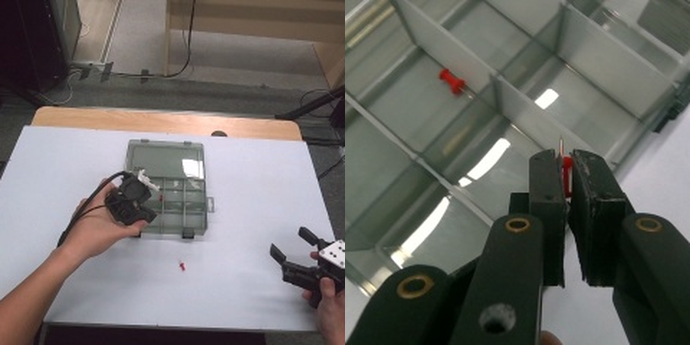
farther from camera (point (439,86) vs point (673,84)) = Point (439,86).
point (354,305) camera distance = 155 millimeters.
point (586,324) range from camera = 155 millimeters.
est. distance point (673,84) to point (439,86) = 120 millimeters.
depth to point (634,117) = 174 millimeters.
